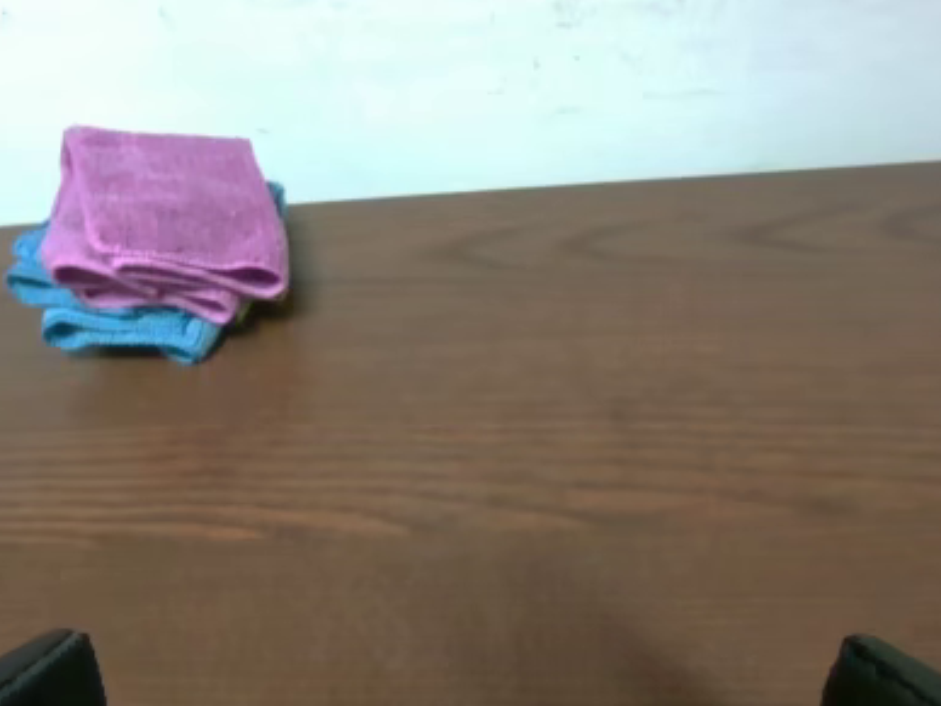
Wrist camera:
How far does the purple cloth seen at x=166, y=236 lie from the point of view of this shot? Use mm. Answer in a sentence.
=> Seen from the camera, the purple cloth seen at x=166, y=236 lies at a depth of 418 millimeters.
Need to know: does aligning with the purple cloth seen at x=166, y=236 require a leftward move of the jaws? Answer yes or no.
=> yes
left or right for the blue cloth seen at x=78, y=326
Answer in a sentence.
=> Aligning the TCP with the blue cloth seen at x=78, y=326 requires a shift to the left.
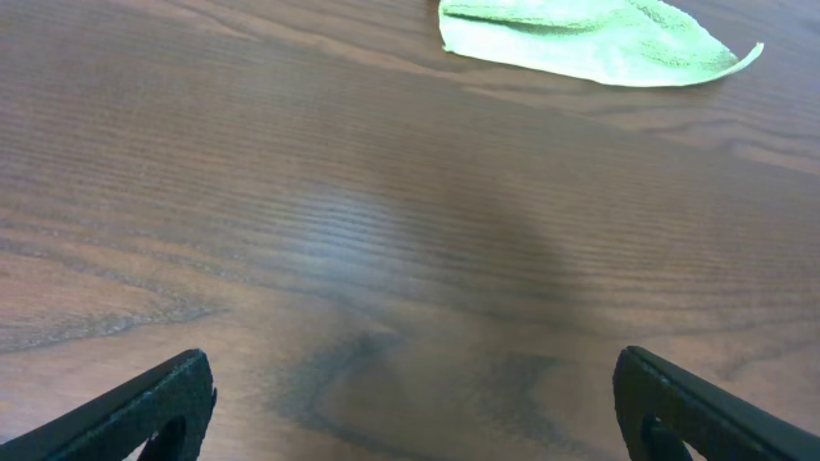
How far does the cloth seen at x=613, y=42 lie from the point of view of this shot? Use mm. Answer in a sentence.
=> Seen from the camera, the cloth seen at x=613, y=42 lies at a depth of 344 millimeters.
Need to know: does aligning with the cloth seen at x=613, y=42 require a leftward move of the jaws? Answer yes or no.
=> no
